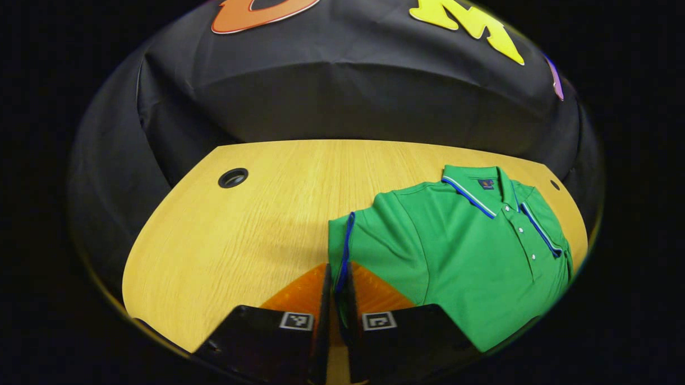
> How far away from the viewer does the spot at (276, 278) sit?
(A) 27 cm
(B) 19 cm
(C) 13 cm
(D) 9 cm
C
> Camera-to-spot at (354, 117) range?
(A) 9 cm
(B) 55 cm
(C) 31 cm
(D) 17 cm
C
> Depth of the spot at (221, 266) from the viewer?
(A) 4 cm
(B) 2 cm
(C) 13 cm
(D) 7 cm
C
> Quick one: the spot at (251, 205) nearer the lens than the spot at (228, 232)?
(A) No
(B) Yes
A
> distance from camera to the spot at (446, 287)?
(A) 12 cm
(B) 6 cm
A
